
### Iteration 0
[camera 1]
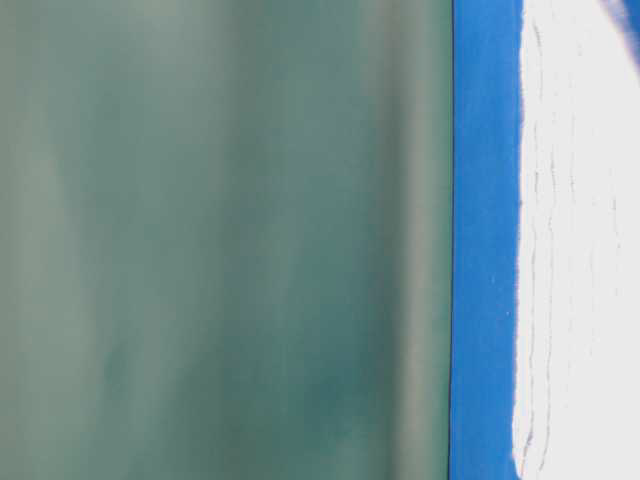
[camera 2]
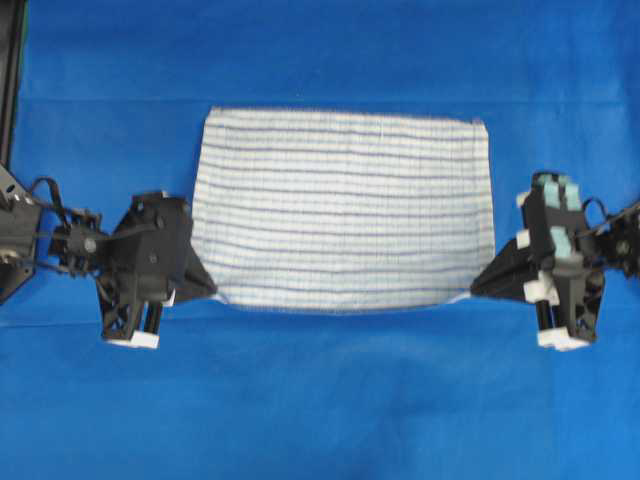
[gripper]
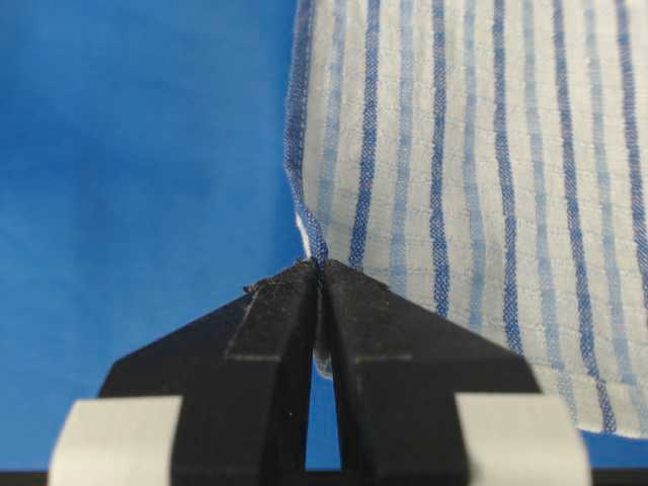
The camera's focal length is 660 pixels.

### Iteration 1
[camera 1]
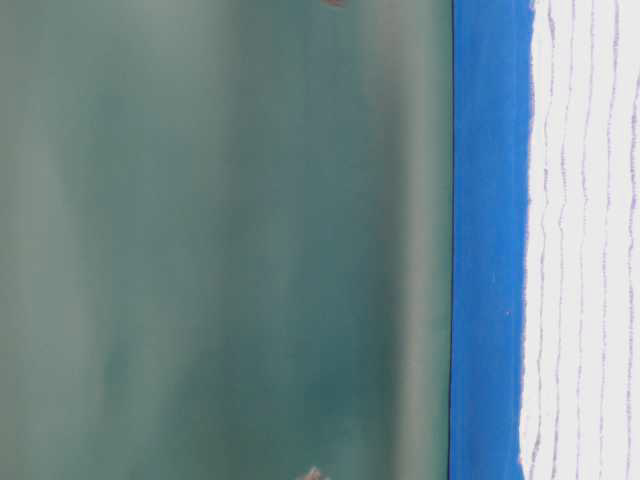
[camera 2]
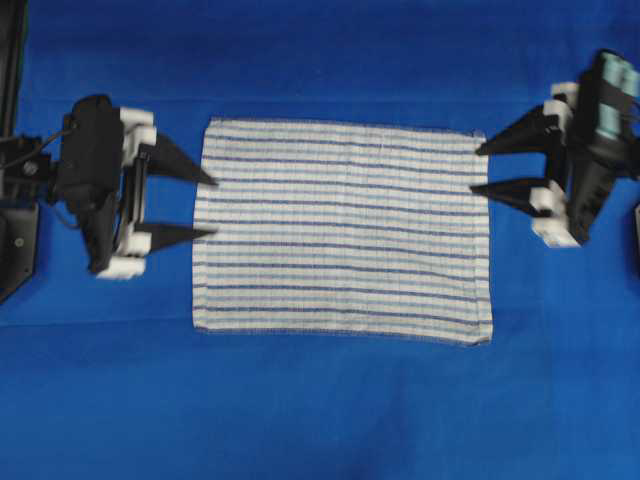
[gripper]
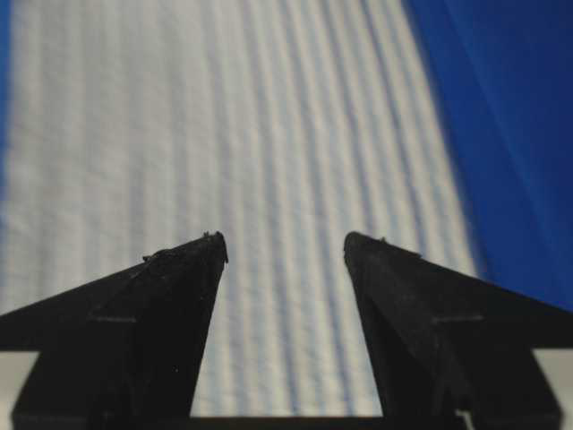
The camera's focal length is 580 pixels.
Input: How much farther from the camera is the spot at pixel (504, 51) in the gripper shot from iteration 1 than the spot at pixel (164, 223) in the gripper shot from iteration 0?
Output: 0.136 m
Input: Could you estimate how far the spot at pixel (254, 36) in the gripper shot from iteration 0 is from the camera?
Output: 0.261 m
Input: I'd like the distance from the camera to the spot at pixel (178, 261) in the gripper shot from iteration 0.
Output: 0.246 m
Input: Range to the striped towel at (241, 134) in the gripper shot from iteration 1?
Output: 0.368 m
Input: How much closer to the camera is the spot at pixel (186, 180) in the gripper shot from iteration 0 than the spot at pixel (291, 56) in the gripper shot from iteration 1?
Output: 0.141 m
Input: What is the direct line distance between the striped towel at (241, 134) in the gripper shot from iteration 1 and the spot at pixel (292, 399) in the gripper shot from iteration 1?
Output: 0.165 m
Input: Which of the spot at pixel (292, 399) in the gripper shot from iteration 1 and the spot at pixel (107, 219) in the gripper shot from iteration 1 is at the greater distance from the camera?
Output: The spot at pixel (107, 219) in the gripper shot from iteration 1
